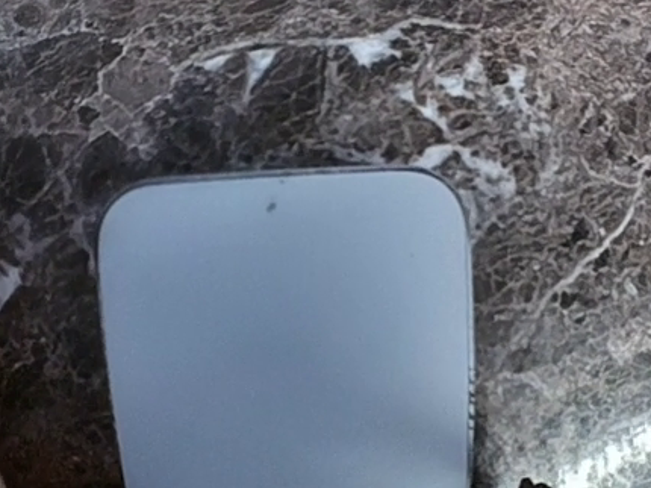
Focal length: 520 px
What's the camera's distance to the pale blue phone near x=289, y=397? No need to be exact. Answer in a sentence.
From the lens, the pale blue phone near x=289, y=397 is about 0.09 m away.
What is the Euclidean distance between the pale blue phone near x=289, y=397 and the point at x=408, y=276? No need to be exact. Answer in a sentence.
Measured in 3D, the distance from the pale blue phone near x=289, y=397 to the point at x=408, y=276 is 0.03 m.
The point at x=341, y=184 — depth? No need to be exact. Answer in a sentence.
The photo places the point at x=341, y=184 at a depth of 0.09 m.
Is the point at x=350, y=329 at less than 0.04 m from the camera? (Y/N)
N
